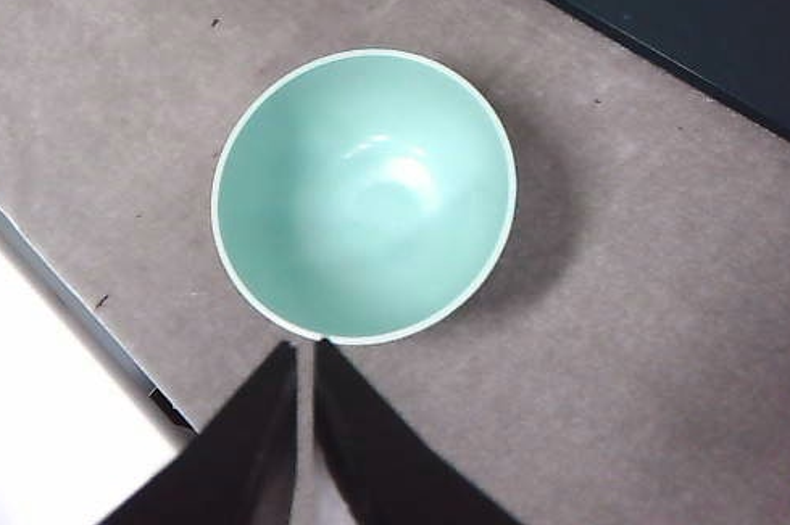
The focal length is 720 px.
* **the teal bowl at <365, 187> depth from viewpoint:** 33.6 centimetres
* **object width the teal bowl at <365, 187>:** 12.0 centimetres
